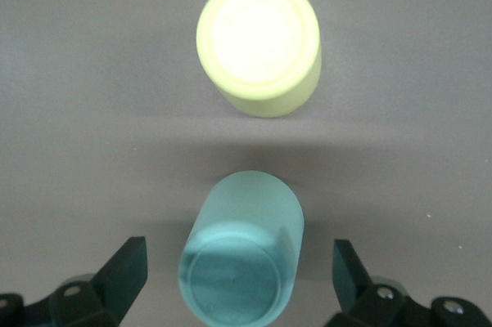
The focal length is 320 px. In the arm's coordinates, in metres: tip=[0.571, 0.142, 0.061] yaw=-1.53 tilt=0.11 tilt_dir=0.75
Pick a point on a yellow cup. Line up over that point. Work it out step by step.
Yellow cup: pixel (257, 29)
Where the gripper would land: (243, 247)
Offset right in the picture ≈ 0.010 m
Offset up in the picture ≈ 0.106 m
Picture right, in the arm's axes = (cos(yaw), sin(yaw)) = (cos(-1.53), sin(-1.53)) = (0.041, -0.999)
Picture up, in the arm's axes = (-sin(yaw), cos(yaw)) = (0.999, 0.041)
Move = offset right × picture right + offset up × picture up = 0.010 × (0.041, -0.999) + 0.106 × (0.999, 0.041) = (0.106, -0.006) m
Target = tip + move = (0.571, 0.142) + (0.106, -0.006) = (0.677, 0.136) m
Length of the move = √(0.106² + (-0.006)²) = 0.106 m
Lined up already (within 0.02 m)? 0.106 ≥ 0.02, so no
